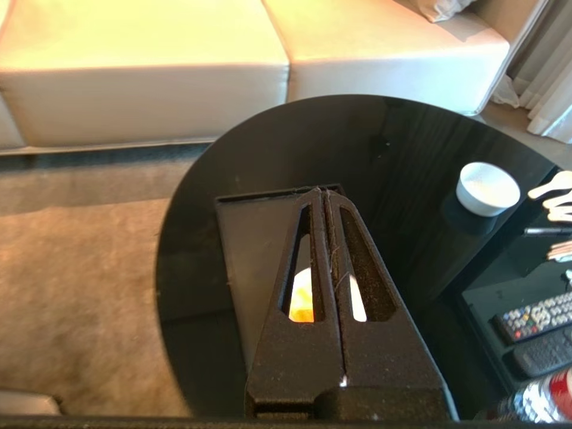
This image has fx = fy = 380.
**Question:** Of the two, the point at (16, 27) and the tray at pixel (250, 239), which is closest to the camera?
**Answer:** the tray at pixel (250, 239)

**Question:** i need the depth for the cream leather sofa at pixel (137, 65)
**Answer:** 1.015 meters

**Question:** The cream leather sofa at pixel (137, 65) and the point at (463, 184): distance?
**Answer:** 0.857 meters

